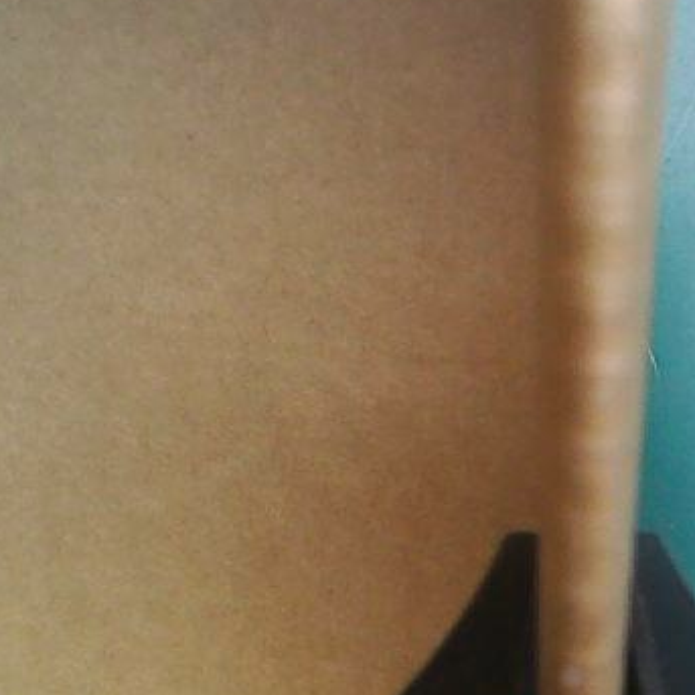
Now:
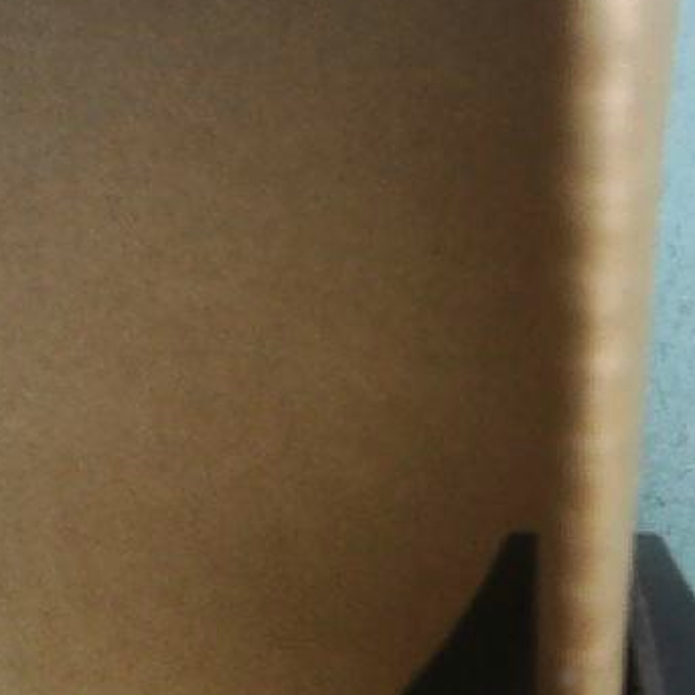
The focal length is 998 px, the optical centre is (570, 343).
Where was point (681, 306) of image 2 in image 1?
hidden
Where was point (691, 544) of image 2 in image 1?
hidden
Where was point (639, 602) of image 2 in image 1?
on the gripper
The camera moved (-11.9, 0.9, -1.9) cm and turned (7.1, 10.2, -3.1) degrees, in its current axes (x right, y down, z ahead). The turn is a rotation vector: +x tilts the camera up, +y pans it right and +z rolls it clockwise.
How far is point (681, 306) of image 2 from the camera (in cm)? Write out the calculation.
Same point in image 1: hidden, so can't triangulate
Depth ≈ 31.2 cm
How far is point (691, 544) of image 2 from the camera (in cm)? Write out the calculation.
Same point in image 1: hidden, so can't triangulate
Depth ≈ 29.9 cm
